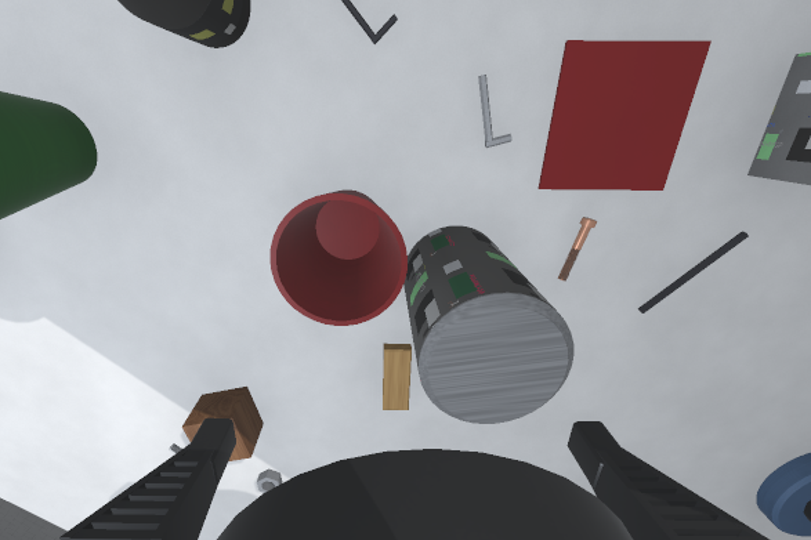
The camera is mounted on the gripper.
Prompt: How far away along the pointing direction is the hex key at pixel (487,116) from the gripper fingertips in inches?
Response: 6.5

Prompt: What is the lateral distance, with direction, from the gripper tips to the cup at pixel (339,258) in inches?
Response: left 1.2

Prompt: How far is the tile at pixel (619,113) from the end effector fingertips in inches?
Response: 9.1

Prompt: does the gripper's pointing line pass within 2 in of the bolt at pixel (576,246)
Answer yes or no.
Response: No

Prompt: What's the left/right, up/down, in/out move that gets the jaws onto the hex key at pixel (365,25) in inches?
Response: left 0.5 / up 5.2 / forward 6.5

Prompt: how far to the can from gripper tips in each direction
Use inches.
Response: right 1.4 / up 0.4 / forward 2.0

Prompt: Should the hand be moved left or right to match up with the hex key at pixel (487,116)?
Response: right

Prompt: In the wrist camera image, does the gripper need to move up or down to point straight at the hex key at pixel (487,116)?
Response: up

